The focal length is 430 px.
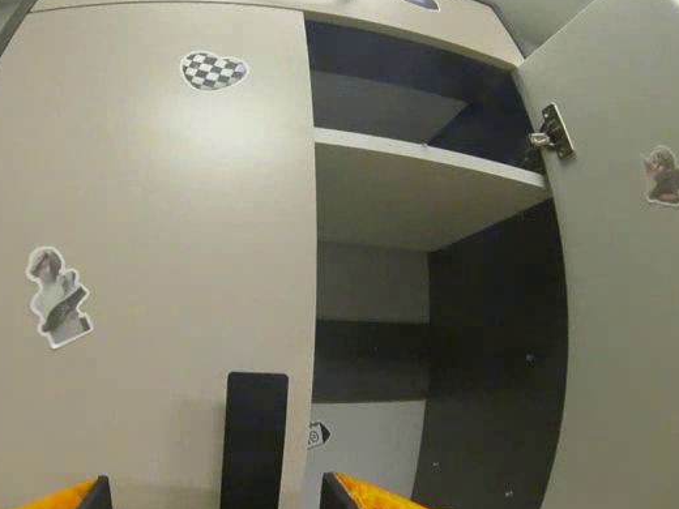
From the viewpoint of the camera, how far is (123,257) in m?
0.207

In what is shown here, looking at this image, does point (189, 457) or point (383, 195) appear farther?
point (383, 195)

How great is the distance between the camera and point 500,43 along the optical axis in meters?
0.384

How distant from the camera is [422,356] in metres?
0.568

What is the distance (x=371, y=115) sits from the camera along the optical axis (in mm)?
517

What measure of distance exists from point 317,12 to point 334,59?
7.6 centimetres

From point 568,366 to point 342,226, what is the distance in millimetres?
305

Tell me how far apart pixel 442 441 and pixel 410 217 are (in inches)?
12.76

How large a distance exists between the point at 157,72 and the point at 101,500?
29.2 cm

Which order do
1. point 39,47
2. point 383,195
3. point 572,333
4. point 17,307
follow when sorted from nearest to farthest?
point 17,307 → point 39,47 → point 572,333 → point 383,195

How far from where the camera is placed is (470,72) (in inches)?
15.96

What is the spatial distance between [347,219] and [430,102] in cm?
20.0

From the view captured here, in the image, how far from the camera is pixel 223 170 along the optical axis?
242 millimetres

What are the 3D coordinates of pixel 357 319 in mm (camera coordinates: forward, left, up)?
(552, -25, -96)

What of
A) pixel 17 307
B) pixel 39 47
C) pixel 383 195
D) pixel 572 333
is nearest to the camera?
pixel 17 307

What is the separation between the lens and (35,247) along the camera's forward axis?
0.190m

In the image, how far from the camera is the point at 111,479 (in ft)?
0.565

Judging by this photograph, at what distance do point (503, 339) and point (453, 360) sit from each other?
107mm

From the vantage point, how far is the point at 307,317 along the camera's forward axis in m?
0.234

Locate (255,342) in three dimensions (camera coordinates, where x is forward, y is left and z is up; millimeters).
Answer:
(220, 45, -55)

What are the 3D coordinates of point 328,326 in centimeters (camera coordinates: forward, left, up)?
(53.7, 1.3, -10.6)

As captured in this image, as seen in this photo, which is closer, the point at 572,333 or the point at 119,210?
the point at 119,210

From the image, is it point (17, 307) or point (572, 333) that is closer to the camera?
point (17, 307)
